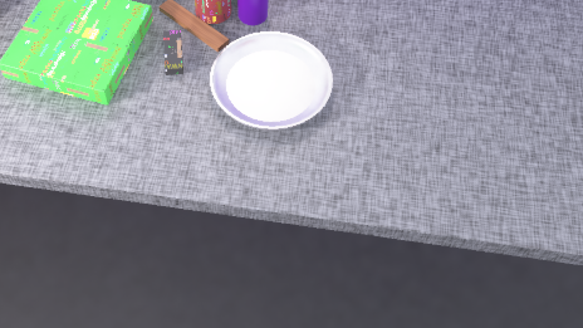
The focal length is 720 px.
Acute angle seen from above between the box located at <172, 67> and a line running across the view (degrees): 83
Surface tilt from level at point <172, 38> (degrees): 0
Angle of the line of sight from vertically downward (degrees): 31
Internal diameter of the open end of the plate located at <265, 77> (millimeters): 160
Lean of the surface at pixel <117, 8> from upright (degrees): 90
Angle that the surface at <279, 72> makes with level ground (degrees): 0
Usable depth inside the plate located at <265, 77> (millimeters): 16
